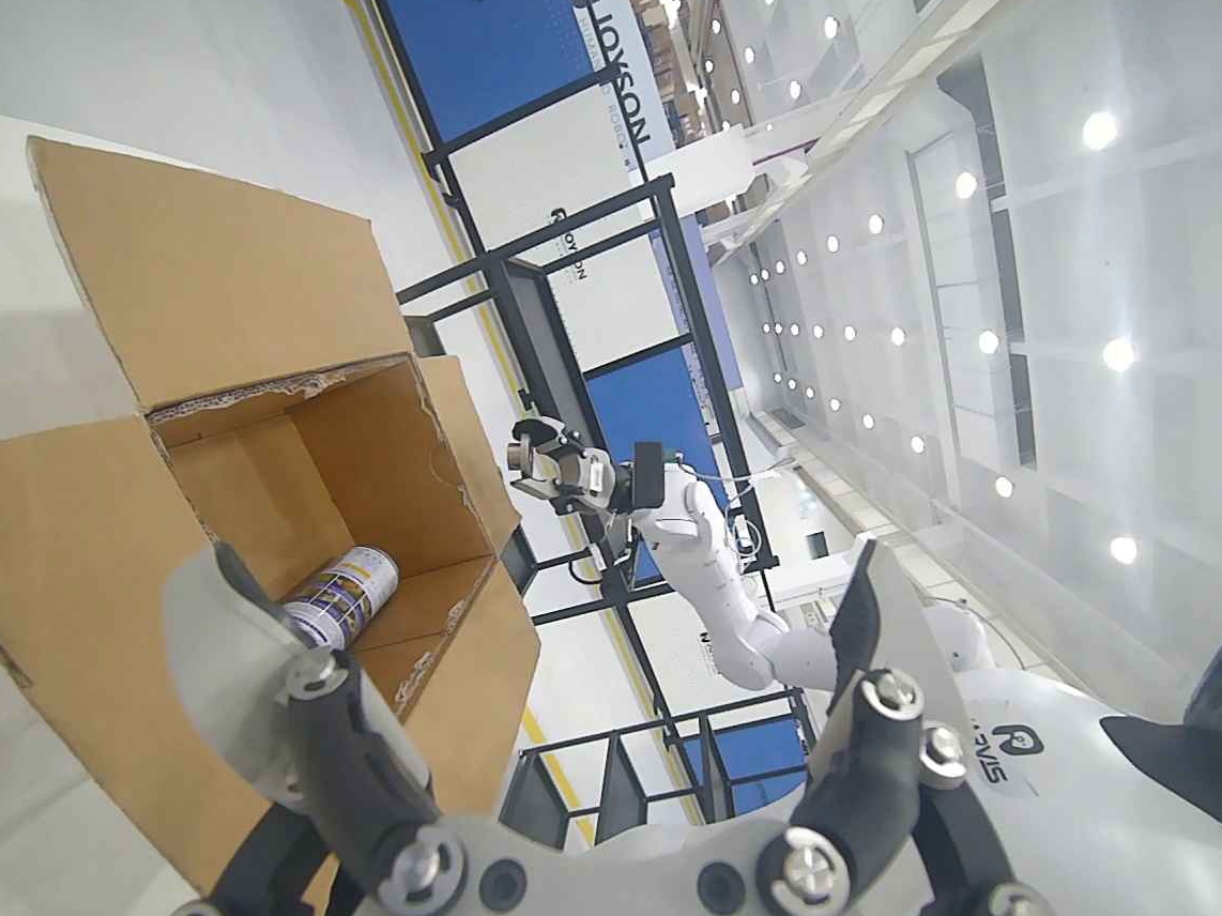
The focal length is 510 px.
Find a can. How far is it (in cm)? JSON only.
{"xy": [345, 593], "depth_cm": 45.8}
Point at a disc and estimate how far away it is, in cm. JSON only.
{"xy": [519, 453], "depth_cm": 53.8}
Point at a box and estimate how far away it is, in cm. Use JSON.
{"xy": [197, 260], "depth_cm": 26.6}
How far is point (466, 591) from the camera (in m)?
0.498
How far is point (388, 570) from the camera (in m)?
0.520
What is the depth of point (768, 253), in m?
6.095
